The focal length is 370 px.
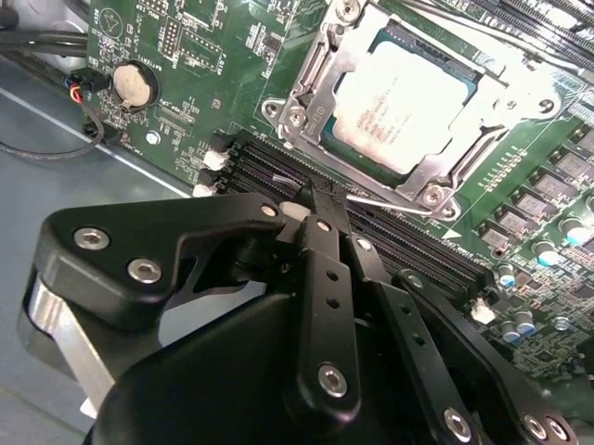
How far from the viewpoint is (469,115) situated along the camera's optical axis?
140mm

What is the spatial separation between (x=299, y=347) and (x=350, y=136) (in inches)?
4.31

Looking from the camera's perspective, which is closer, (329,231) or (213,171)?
(329,231)

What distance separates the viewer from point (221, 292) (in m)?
0.107

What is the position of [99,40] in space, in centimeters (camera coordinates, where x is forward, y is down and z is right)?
(17.5, -8.7, -9.4)

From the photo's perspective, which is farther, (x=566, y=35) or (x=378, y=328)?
(x=566, y=35)

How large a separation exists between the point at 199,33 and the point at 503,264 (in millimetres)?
176

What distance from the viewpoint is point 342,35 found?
0.455 feet

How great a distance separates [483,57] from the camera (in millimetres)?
133

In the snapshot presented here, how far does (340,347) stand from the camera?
70 mm

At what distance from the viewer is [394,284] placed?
0.117m

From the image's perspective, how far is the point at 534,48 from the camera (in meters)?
0.127

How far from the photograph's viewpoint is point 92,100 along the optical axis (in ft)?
0.635

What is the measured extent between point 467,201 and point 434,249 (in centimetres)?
2.9

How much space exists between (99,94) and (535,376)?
0.936 feet

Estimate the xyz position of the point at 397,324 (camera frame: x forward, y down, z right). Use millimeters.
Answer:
(86, 24, 24)

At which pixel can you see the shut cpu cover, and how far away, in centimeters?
(316,87), 15.2 centimeters

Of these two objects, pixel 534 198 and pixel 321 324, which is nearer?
pixel 321 324
